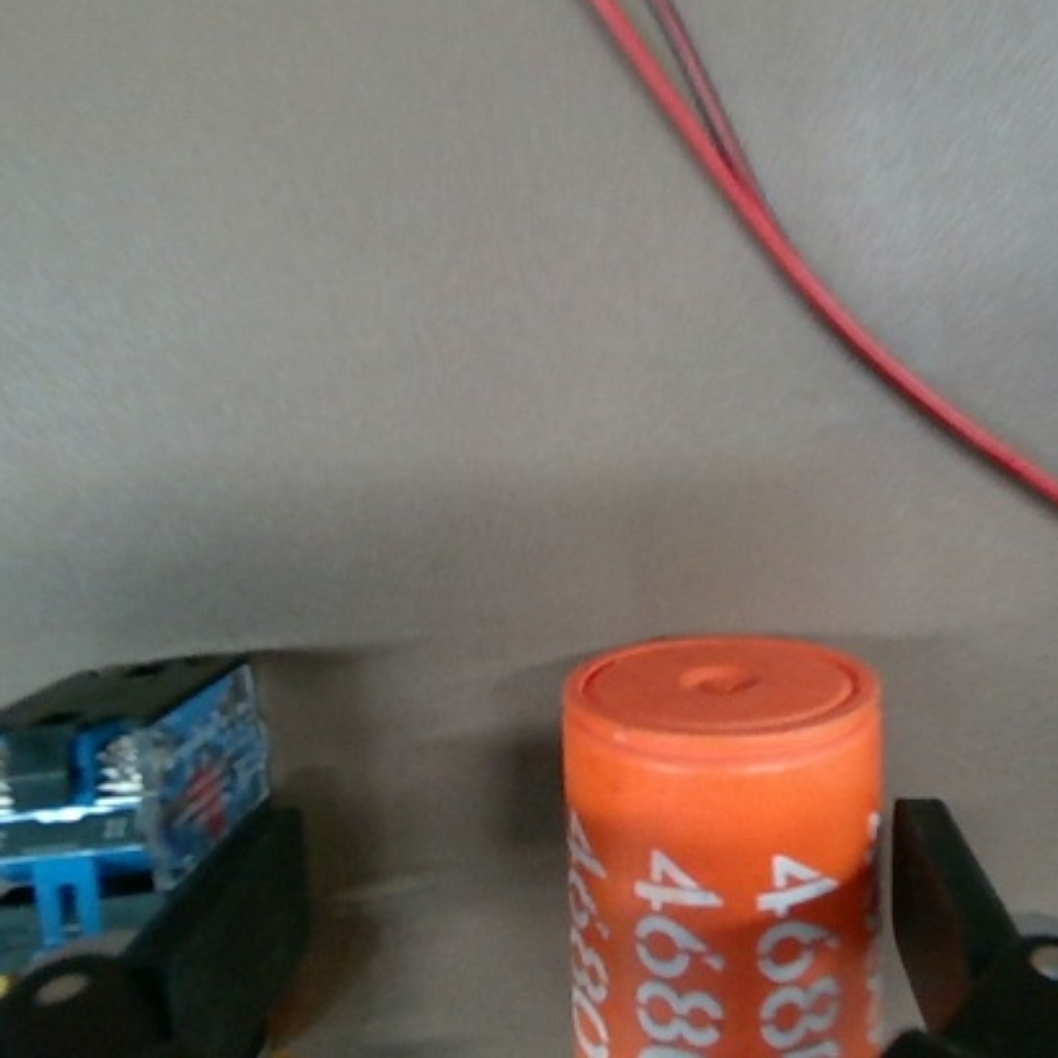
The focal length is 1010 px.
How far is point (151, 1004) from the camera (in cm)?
10.8
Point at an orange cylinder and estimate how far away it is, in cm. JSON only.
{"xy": [720, 754], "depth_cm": 12.2}
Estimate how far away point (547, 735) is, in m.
0.168
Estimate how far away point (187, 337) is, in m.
0.162
